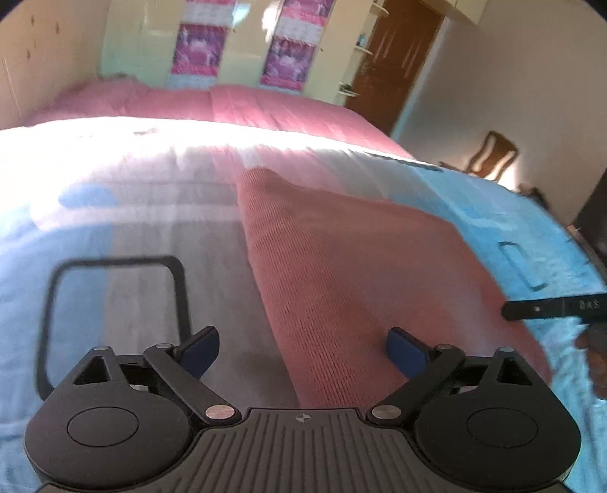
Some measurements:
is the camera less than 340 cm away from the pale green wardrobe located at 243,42 Yes
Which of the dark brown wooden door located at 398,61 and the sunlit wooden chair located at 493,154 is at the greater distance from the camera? The dark brown wooden door
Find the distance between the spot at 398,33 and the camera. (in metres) Approx. 2.262 m
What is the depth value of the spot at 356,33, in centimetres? Approx. 194.1 cm
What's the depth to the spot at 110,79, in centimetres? Approx. 130.4 cm
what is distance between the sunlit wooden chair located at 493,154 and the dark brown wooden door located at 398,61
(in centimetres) Approx. 148.9 cm
